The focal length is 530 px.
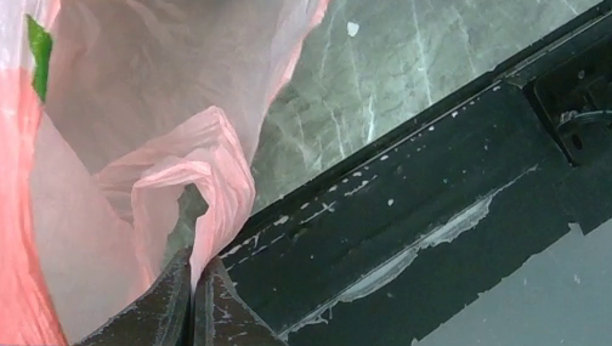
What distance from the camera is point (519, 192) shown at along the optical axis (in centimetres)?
38.8

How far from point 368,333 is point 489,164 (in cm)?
14.5

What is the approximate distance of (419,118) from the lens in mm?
376

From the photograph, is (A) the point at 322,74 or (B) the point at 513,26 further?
(B) the point at 513,26

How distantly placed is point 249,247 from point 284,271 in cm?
2.7

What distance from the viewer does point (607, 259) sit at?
40.3 centimetres

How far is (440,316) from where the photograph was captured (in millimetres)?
358

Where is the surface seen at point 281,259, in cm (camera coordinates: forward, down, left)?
(33.3, 5.5, 1.6)

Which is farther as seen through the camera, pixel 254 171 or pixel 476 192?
pixel 476 192

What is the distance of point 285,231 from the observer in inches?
13.26

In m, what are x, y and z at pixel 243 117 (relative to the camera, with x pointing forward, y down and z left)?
(0.332, -0.035, 0.040)

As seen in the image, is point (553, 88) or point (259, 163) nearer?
point (259, 163)

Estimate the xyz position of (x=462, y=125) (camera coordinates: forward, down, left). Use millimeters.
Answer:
(384, -32, -105)

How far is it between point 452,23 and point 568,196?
146mm

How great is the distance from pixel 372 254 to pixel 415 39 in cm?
15.2

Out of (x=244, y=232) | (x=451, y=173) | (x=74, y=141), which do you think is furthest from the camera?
(x=451, y=173)

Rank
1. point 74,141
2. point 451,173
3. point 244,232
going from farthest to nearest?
point 451,173, point 244,232, point 74,141

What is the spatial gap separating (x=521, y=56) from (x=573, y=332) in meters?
0.197

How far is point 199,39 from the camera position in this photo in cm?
33.1

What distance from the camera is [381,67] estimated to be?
372 mm

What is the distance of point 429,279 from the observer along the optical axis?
359 millimetres

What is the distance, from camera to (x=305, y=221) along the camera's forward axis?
0.342 meters

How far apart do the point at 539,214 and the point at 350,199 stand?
0.452 feet
